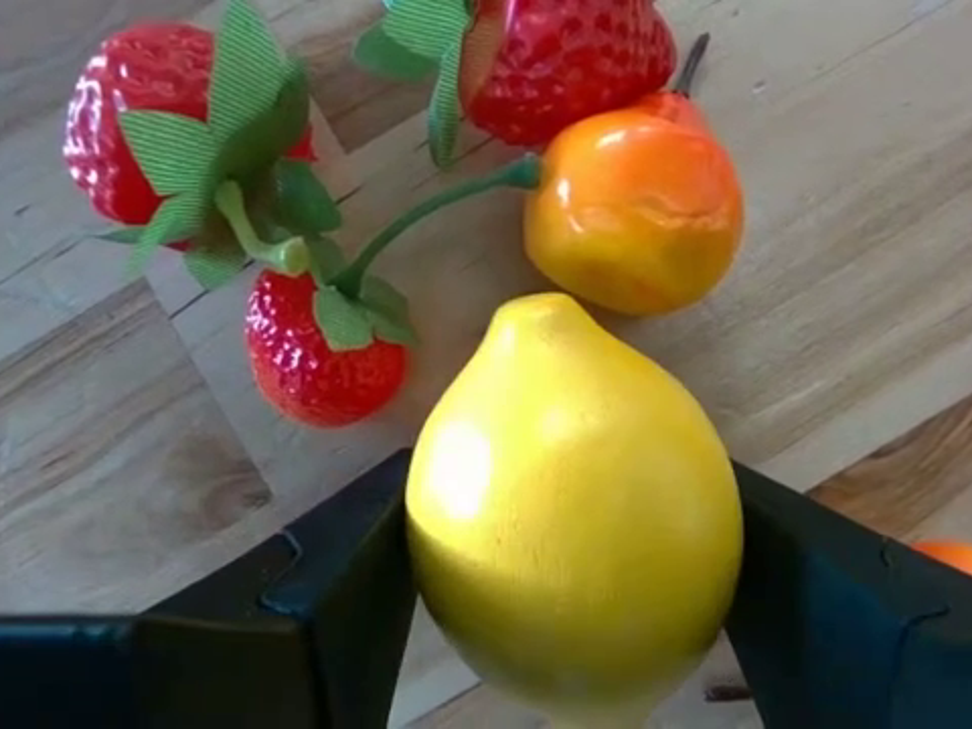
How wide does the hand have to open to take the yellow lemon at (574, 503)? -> approximately 41 millimeters
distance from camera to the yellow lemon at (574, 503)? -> approximately 68 millimeters
